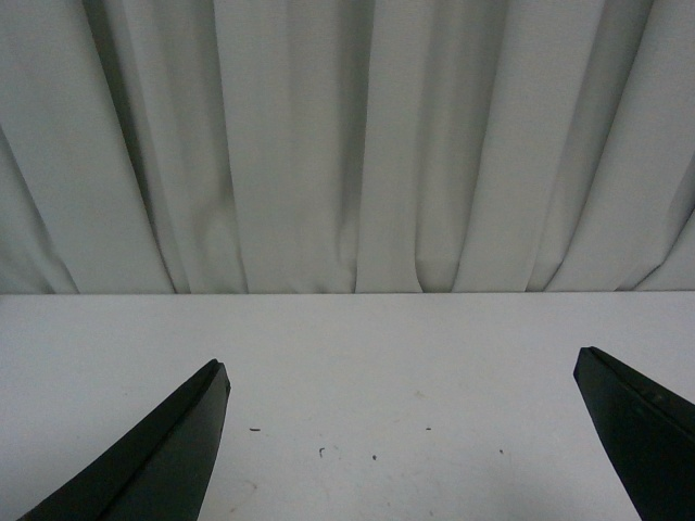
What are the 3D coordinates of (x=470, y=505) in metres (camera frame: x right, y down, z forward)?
(0.095, 0.185, 0.332)

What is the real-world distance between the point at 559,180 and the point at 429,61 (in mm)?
198

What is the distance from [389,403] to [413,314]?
0.147 m

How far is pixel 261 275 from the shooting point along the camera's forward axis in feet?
1.823

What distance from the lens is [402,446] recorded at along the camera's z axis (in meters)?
0.376

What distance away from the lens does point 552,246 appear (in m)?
0.525

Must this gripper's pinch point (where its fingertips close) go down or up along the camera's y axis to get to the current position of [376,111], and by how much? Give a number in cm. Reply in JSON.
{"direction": "up", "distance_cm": 16.8}

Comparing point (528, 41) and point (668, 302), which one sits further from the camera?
point (668, 302)

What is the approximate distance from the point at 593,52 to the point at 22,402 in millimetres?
642

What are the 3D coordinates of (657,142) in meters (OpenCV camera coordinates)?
(0.309, -0.123, 0.428)

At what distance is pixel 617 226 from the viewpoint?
0.493 metres

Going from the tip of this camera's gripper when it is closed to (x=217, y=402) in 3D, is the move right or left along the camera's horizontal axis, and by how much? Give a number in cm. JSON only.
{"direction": "left", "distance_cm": 3.7}

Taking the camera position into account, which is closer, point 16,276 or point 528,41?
point 528,41

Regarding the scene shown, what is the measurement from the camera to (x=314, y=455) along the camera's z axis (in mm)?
369

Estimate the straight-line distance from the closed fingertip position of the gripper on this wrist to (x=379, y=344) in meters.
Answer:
0.400

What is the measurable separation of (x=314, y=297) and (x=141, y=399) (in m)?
0.235

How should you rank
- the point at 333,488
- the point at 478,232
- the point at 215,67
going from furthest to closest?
the point at 478,232 > the point at 215,67 > the point at 333,488

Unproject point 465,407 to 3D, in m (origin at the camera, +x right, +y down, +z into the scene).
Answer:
(0.113, 0.136, 0.414)

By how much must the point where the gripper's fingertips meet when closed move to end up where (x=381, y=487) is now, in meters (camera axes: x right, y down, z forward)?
(0.019, 0.155, 0.243)

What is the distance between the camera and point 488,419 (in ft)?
1.316

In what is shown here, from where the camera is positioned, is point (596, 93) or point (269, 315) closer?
point (596, 93)

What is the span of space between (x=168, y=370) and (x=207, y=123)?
0.263 metres

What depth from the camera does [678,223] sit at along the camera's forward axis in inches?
19.79

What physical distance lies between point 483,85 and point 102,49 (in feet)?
1.223

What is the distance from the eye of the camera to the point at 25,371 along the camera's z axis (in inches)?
18.07

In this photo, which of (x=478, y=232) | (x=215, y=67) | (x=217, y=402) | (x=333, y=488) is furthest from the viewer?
(x=478, y=232)

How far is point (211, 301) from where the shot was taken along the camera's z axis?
1.857ft
